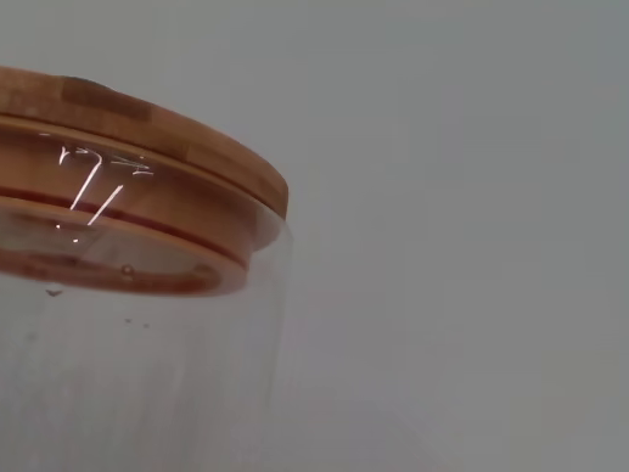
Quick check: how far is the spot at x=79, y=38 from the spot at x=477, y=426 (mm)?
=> around 291 mm
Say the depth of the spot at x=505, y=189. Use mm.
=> around 397 mm
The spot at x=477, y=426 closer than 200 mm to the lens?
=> nope
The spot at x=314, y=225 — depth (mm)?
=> around 399 mm
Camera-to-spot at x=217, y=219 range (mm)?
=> around 227 mm
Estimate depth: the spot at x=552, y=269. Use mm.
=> around 384 mm
